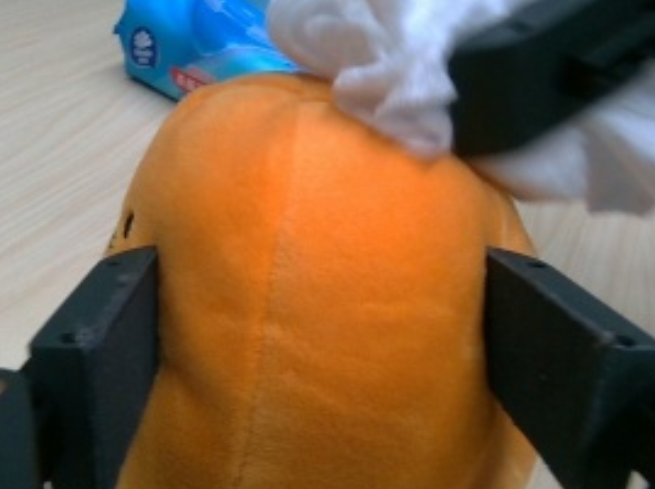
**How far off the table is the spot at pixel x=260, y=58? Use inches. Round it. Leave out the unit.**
2

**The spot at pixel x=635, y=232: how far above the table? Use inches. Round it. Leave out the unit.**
0

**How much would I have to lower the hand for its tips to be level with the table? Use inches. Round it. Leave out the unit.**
4

